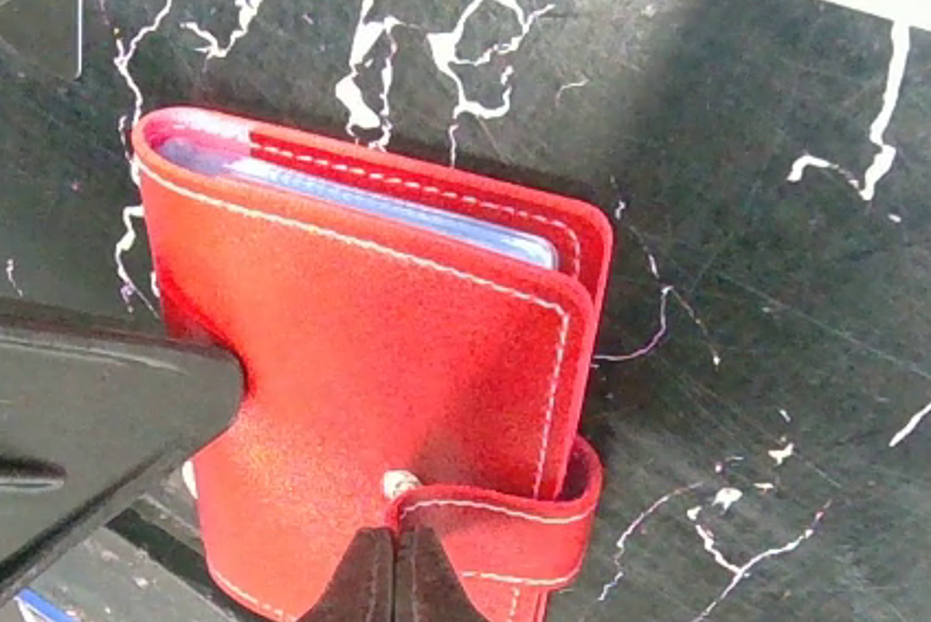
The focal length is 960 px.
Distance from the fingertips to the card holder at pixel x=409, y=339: 3 cm.
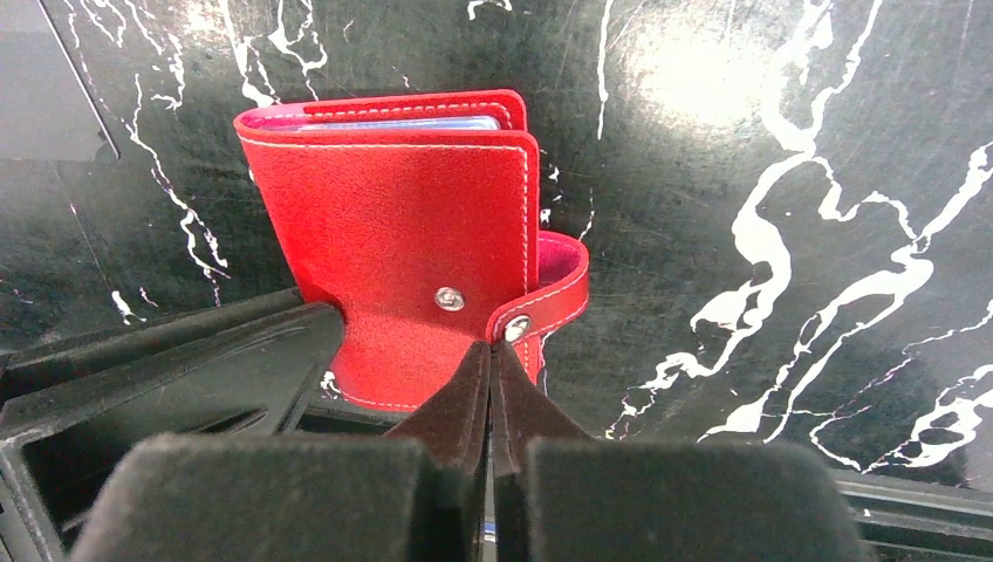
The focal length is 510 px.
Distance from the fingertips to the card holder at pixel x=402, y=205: 5 cm.
